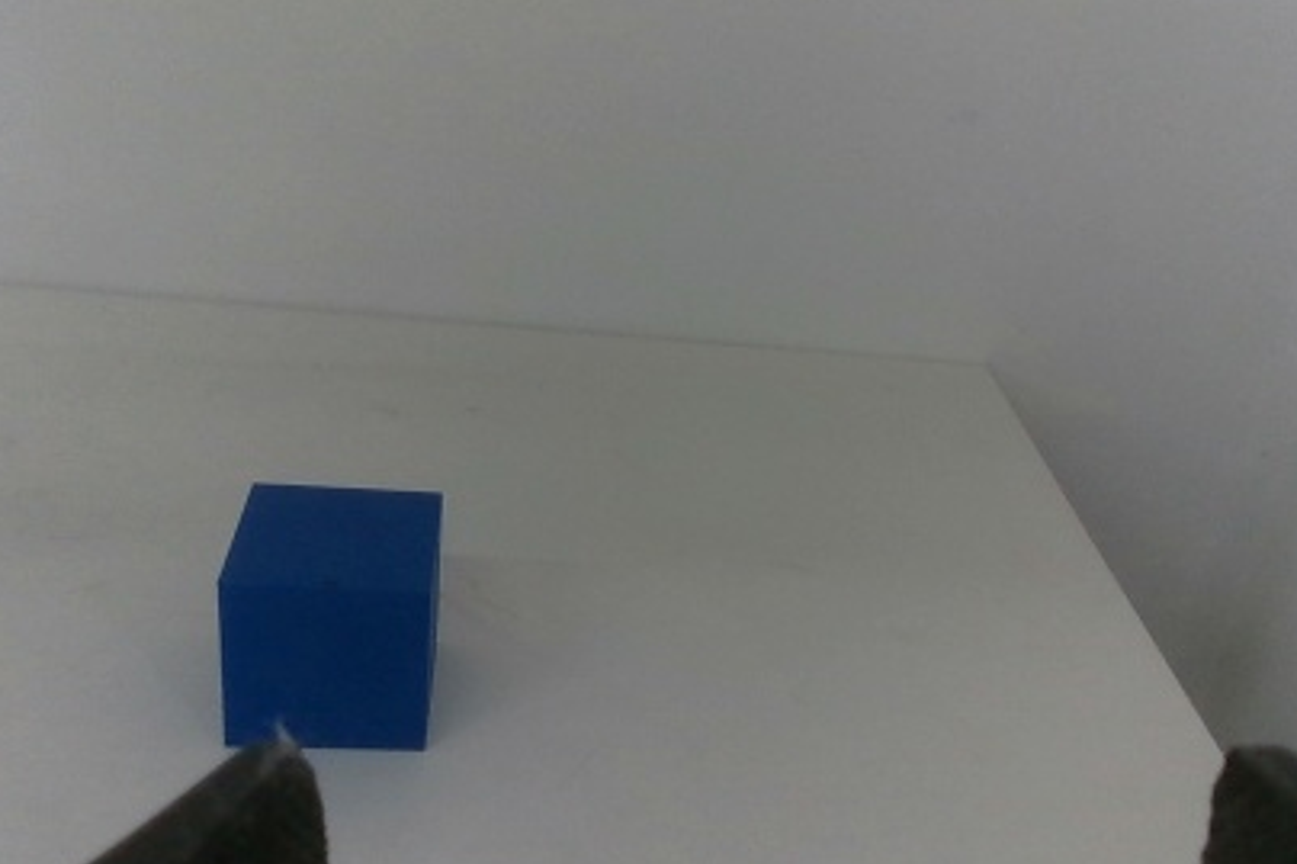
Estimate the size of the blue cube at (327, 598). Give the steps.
Physical span: about 7.0 cm
Edges: (322, 747), (332, 490)
Span in the image = sqrt((332 - 322)^2 + (747 - 490)^2) = 257 px
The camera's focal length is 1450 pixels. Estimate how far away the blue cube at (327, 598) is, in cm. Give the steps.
Distance from the camera = focal length * physical span / span in the image = 1450 * 7.0 / 257 = 39.5 cm
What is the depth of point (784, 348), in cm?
66.9
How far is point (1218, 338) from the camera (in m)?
0.667
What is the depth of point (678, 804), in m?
0.378
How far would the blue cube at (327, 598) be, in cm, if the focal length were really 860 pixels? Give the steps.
Distance from the camera = focal length * physical span / span in the image = 860 * 7.0 / 257 = 23.4 cm
